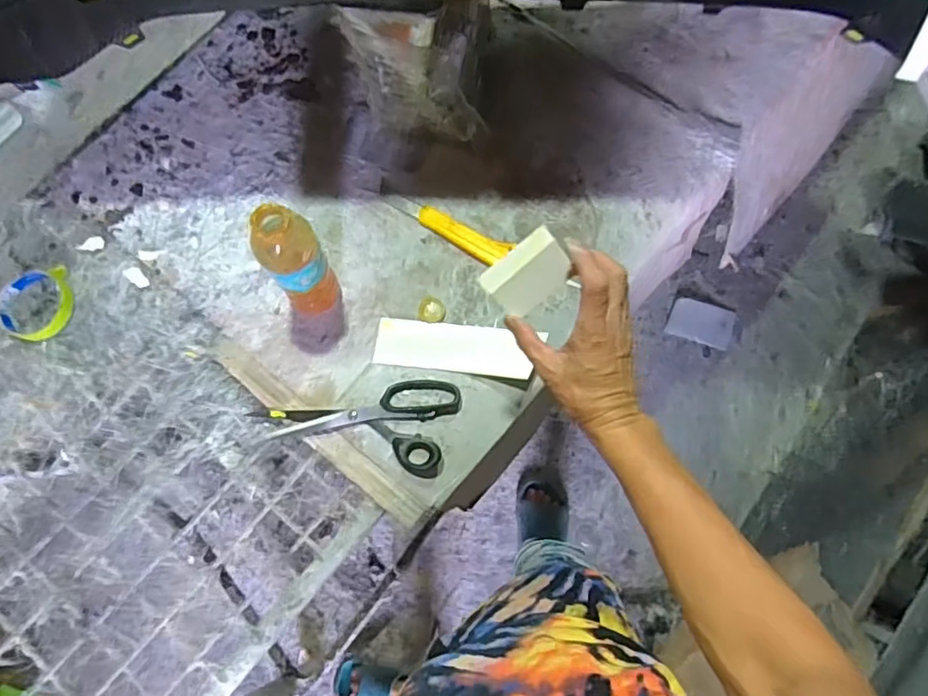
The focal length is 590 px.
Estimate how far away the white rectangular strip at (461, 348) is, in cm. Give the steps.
Edge pixels: (374, 347), (533, 366)
True size across the line of sight ≈ 19.1 cm
Apparent size = sqrt((533 - 374)^2 + (366 - 347)^2) = 160 px
Depth = focal length * true size / apparent size = 590 * 19.1 / 160 = 70.4 cm
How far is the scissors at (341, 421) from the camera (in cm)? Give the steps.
Edge pixels: (248, 414), (442, 463)
True size across the line of sight ≈ 23.0 cm
Apparent size = sqrt((442 - 248)^2 + (463 - 414)^2) = 200 px
Depth = focal length * true size / apparent size = 590 * 23.0 / 200 = 67.8 cm
